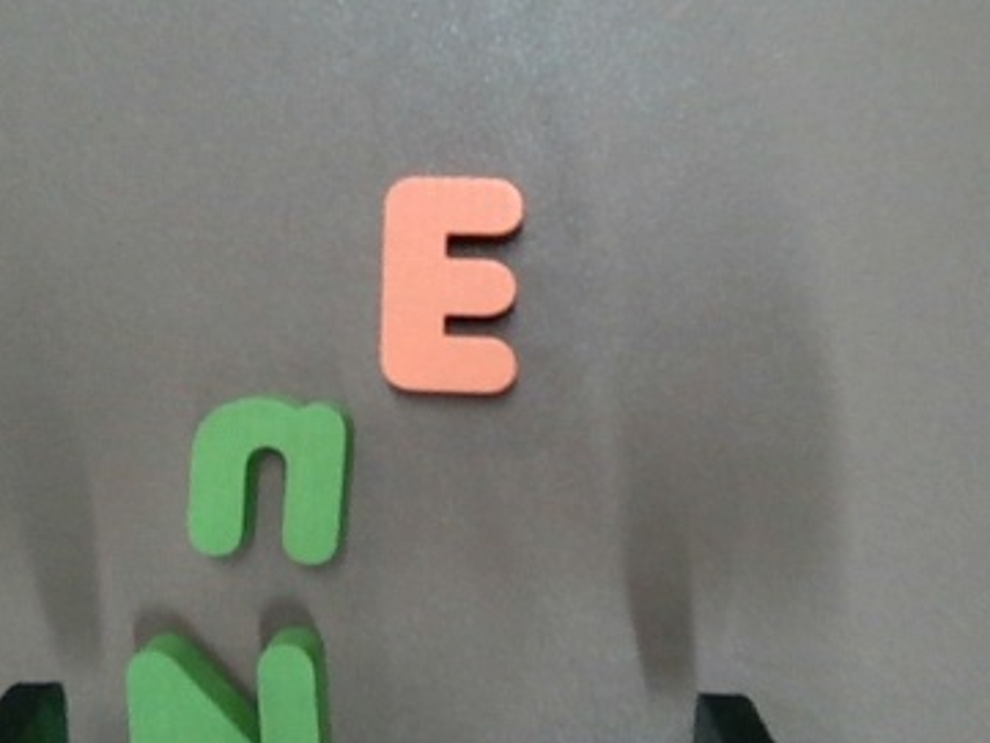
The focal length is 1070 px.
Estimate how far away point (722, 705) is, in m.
0.142
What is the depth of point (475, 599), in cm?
16.7
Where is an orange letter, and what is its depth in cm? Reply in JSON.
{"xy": [431, 289], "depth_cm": 15.8}
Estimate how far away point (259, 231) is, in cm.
16.6
